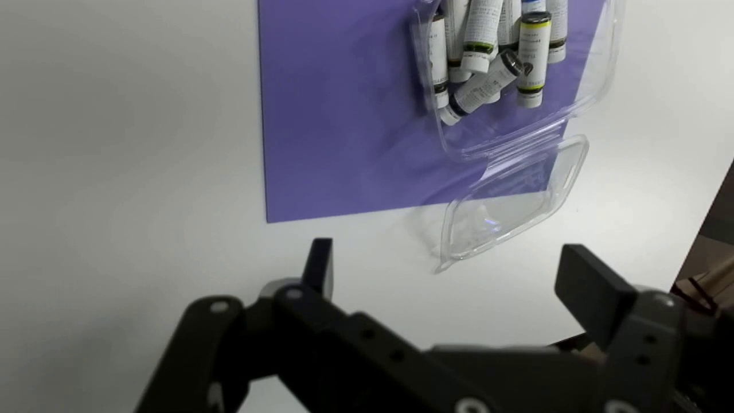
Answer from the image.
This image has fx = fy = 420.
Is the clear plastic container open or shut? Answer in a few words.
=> It is open
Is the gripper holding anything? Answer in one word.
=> No
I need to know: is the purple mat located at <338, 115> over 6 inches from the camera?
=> Yes
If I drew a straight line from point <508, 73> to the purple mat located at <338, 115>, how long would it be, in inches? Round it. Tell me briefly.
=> Somewhere around 6 inches.
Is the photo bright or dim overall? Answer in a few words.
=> Somewhat dim
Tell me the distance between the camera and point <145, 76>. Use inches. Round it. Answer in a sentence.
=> That's 12 inches.
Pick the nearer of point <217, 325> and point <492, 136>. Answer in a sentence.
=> That would be point <217, 325>.
